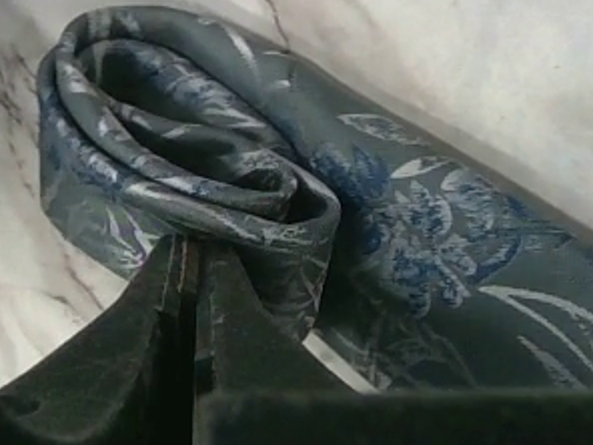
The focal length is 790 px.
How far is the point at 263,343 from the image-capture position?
9.3 cm

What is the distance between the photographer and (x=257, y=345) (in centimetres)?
9.2

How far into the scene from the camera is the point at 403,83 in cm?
14.4

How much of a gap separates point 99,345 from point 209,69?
8.3 cm

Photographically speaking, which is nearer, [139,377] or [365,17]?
[139,377]

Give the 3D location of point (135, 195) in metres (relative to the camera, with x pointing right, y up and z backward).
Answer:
(-0.029, 0.005, -0.141)

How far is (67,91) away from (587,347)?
102 millimetres

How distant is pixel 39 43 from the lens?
0.206 metres

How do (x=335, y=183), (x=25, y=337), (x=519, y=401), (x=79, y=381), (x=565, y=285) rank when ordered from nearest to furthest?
(x=519, y=401) < (x=79, y=381) < (x=565, y=285) < (x=335, y=183) < (x=25, y=337)

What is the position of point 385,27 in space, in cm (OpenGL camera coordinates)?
(1.6, 3.6, -14.4)

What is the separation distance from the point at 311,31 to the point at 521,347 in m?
0.070

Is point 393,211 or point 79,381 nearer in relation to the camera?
point 79,381

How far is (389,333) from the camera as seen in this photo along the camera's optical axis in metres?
0.146

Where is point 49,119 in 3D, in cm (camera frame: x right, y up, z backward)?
(-4.9, 2.0, -15.1)

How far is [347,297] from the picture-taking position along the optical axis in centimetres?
15.1

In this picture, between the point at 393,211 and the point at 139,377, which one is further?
the point at 393,211

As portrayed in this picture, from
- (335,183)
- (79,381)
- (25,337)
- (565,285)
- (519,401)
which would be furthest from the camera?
(25,337)

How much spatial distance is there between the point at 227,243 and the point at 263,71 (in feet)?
0.124

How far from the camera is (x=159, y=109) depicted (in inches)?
6.35

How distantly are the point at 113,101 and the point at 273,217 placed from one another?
0.131 feet

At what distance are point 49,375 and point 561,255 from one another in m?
0.078

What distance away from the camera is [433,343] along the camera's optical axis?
13.9cm

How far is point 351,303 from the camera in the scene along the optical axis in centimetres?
15.1
